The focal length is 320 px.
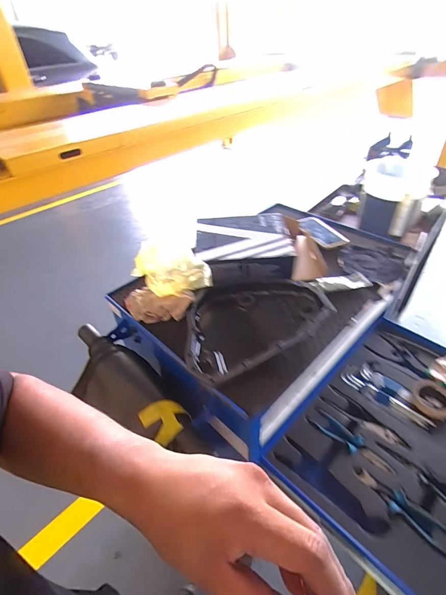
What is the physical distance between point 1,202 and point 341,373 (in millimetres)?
1334

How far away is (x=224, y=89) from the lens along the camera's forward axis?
2.341m

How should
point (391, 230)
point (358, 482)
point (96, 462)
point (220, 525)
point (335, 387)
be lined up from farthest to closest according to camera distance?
point (391, 230) → point (335, 387) → point (358, 482) → point (96, 462) → point (220, 525)

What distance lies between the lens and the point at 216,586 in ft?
0.609

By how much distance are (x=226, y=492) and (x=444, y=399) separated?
78.3 cm

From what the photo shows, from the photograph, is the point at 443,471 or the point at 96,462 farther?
the point at 443,471

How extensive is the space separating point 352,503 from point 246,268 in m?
0.527

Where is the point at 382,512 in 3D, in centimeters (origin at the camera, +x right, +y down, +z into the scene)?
(30.6, 41.0, 61.1)

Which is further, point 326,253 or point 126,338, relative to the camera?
point 326,253

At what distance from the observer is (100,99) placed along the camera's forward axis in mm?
2252

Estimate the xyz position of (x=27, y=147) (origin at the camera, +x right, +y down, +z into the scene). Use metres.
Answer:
(-0.875, -0.671, 1.433)

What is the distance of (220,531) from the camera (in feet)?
0.595

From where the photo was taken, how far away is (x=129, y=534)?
1200 millimetres

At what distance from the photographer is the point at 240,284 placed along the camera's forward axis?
0.727m

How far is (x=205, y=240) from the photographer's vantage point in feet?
2.613

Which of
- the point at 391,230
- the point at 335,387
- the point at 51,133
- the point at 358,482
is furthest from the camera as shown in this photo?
the point at 51,133

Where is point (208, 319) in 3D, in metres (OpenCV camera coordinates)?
(-0.034, 0.051, 0.741)

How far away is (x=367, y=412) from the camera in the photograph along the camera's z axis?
0.770 metres

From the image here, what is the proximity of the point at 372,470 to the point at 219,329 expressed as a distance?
43.5 cm

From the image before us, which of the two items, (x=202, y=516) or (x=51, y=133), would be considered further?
(x=51, y=133)

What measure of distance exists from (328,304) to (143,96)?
1878 mm

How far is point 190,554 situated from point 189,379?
1.396ft

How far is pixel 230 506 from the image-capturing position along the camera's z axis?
0.183 metres
